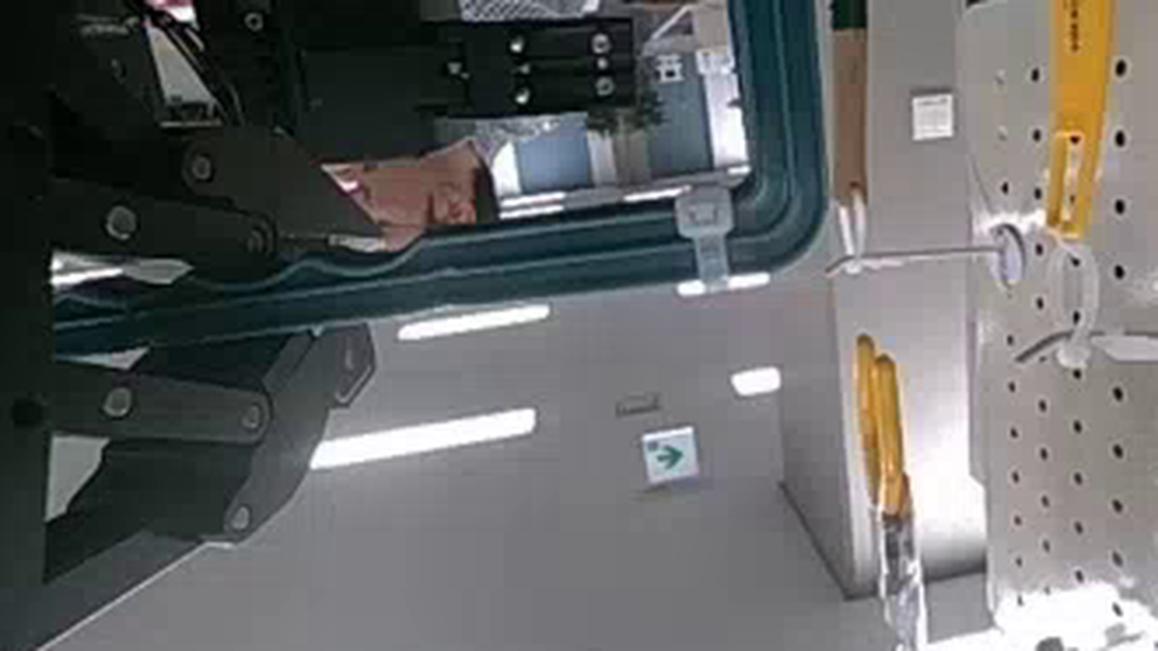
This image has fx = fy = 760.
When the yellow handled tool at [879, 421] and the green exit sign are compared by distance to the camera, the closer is the yellow handled tool.
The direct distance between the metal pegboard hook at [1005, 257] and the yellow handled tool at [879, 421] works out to 114 mm.
